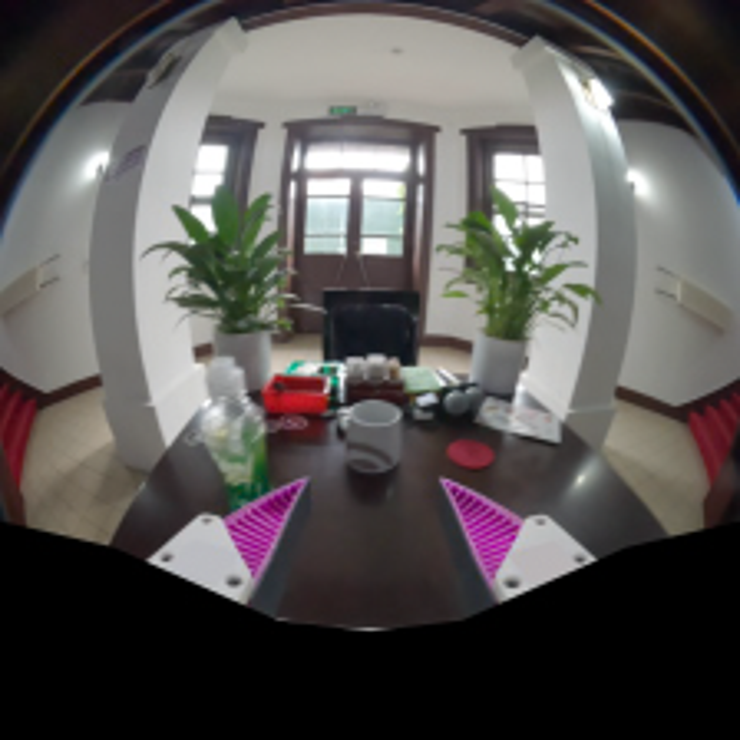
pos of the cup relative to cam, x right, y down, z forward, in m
(0.005, 0.099, 0.426)

